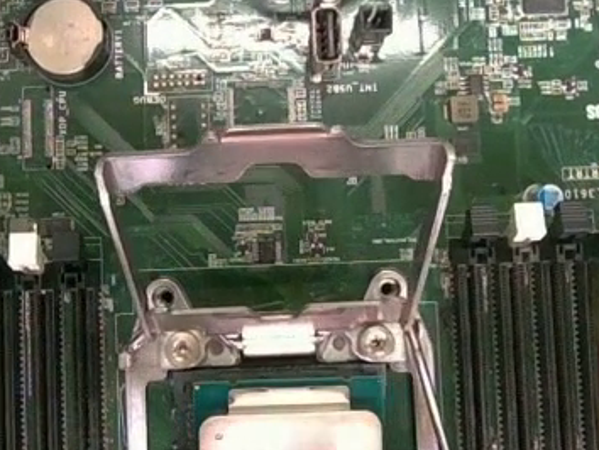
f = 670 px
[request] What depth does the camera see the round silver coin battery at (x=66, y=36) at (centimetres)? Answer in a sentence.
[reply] I'd say 16.2 cm.
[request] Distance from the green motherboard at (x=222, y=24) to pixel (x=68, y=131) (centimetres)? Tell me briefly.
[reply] Close to 4.8 cm.
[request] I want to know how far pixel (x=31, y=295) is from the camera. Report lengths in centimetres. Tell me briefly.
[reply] Close to 15.8 cm.
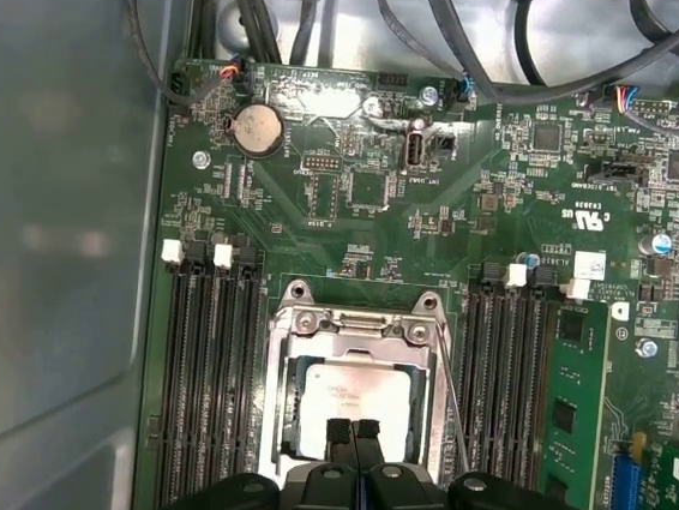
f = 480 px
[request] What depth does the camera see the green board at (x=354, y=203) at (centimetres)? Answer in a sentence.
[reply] I'd say 20.3 cm.
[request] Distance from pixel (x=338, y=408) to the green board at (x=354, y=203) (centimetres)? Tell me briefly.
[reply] Close to 8.5 cm.
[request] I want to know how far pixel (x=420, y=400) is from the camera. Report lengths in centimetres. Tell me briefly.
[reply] Close to 19.8 cm.
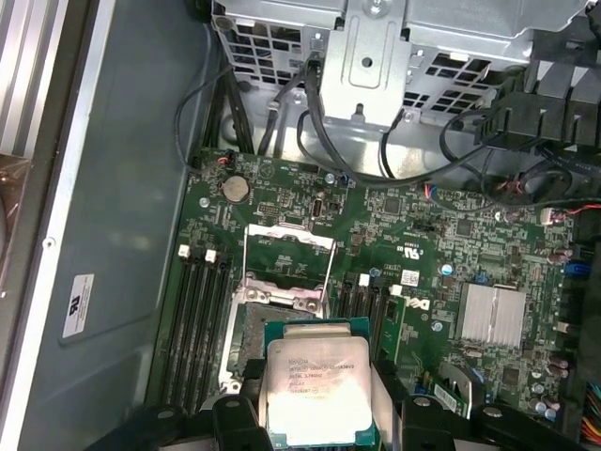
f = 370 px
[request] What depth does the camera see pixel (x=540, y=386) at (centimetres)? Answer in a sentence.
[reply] I'd say 27.8 cm.
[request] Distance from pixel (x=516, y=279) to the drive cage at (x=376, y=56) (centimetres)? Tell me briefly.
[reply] Close to 19.9 cm.
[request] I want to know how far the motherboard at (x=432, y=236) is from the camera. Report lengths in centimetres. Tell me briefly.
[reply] Close to 29.0 cm.
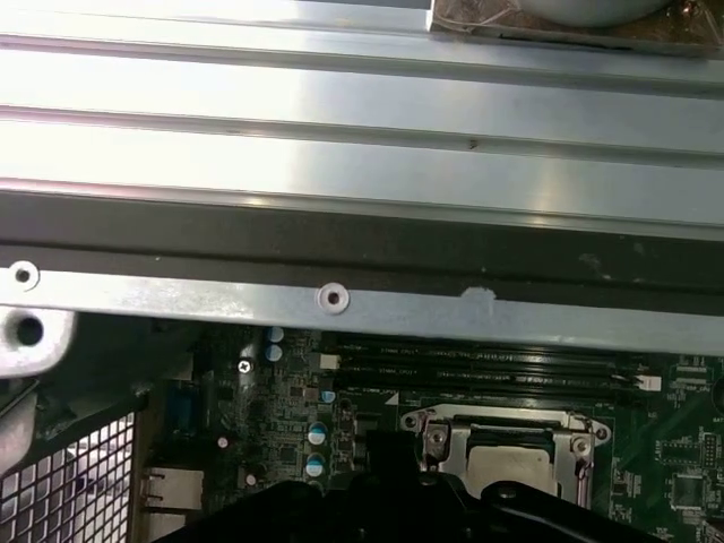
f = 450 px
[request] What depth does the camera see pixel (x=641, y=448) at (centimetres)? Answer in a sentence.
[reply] I'd say 21.9 cm.
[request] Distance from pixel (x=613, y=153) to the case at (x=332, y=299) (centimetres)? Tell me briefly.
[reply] Close to 24.1 cm.
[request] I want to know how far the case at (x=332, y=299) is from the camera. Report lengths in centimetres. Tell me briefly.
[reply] Close to 7.2 cm.
